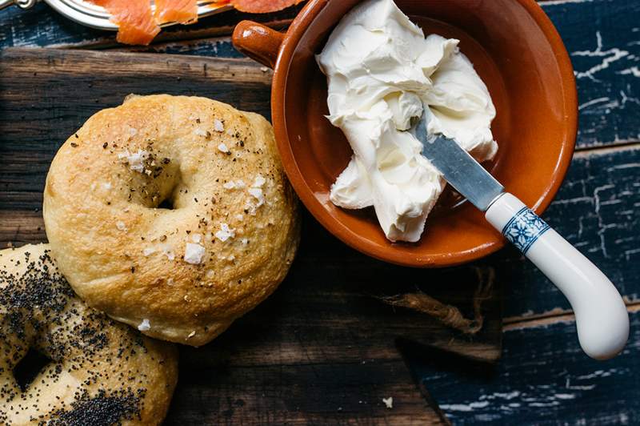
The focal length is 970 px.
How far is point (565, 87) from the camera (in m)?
0.408
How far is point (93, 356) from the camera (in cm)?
42.0
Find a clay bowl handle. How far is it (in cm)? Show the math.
Location: (258, 42)
Opposite edges: (234, 29), (278, 53)
Span in pixels = sqrt((278 - 234)**2 + (53 - 29)**2) = 50 px
Physical span ~ 2.0 cm
Distance = focal length * physical span / span in pixels = 970 * 2.0 / 50 = 38.8 cm
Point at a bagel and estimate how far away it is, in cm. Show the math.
Location: (173, 215)
Opposite edges: (53, 164), (290, 263)
Span in pixels = sqrt((290 - 53)**2 + (263 - 164)**2) = 257 px
Physical span ~ 10.9 cm
Distance = focal length * physical span / span in pixels = 970 * 10.9 / 257 = 41.1 cm
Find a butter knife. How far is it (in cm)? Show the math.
Location: (536, 246)
Opposite edges: (418, 121), (625, 342)
Span in pixels = sqrt((625 - 418)**2 + (342 - 121)**2) = 303 px
Physical span ~ 12.0 cm
Distance = focal length * physical span / span in pixels = 970 * 12.0 / 303 = 38.4 cm
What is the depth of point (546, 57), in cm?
41.1
